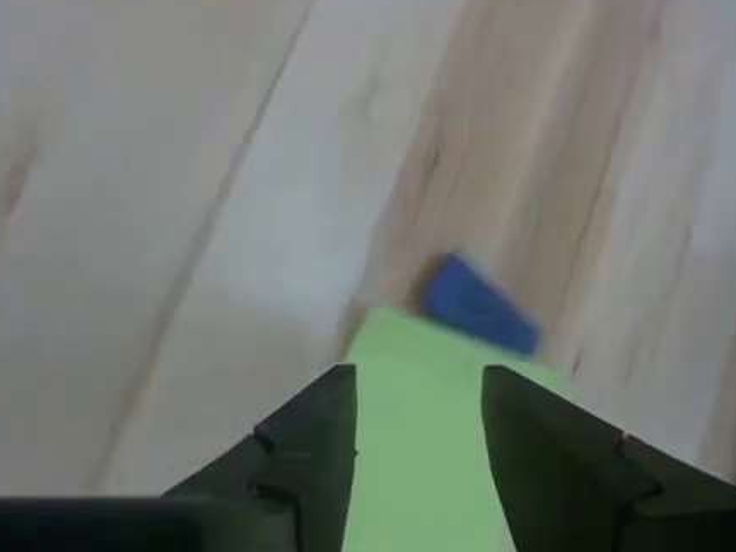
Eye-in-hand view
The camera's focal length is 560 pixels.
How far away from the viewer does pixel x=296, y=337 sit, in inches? Pixel x=296, y=337 sits about 6.1 inches away.
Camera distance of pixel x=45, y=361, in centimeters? Estimated at 13.0 centimeters.
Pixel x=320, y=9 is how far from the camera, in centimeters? Maybe 15.8 centimeters.
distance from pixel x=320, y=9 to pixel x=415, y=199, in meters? About 0.060 meters apart.
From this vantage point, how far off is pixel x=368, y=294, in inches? That's 6.5 inches.
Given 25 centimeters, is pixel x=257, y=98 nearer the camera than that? yes
